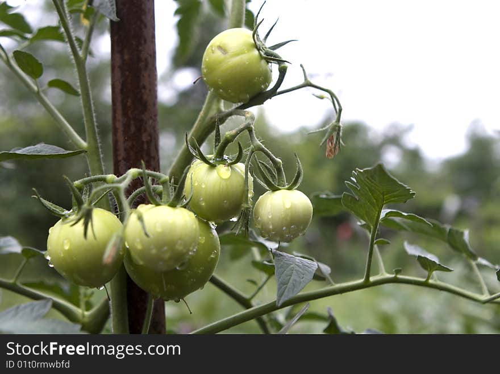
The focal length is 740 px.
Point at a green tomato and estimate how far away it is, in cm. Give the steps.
Location: (182, 274)
Endpoints: (141, 288), (220, 250)
Size in the image = √((220 − 141)² + (288 − 250)²) = 88 px
Actual size ≈ 5.3 cm
Distance = focal length × actual size ÷ size in the image = 740 × 5.3 ÷ 88 = 44.6 cm
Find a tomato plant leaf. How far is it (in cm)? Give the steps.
Location: (374, 193)
Endpoints: (342, 202), (404, 184)
Size in the image = √((404 − 342)² + (202 − 184)²) = 65 px
Actual size ≈ 4.3 cm
Distance = focal length × actual size ÷ size in the image = 740 × 4.3 ÷ 65 = 49.0 cm
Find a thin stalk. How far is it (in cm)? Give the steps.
Location: (371, 247)
Endpoints: (365, 282), (378, 209)
Size in the image = √((378 − 365)² + (282 − 209)²) = 74 px
Actual size ≈ 5.1 cm
Distance = focal length × actual size ÷ size in the image = 740 × 5.1 ÷ 74 = 51.0 cm
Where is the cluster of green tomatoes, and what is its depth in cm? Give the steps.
Location: (189, 222)
Endpoints: (100, 286), (269, 67)
Size in the image = √((269 − 100)² + (286 − 67)²) = 277 px
Actual size ≈ 16.6 cm
Distance = focal length × actual size ÷ size in the image = 740 × 16.6 ÷ 277 = 44.3 cm
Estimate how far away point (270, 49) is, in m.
0.473
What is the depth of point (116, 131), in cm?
53.5
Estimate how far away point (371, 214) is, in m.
0.520
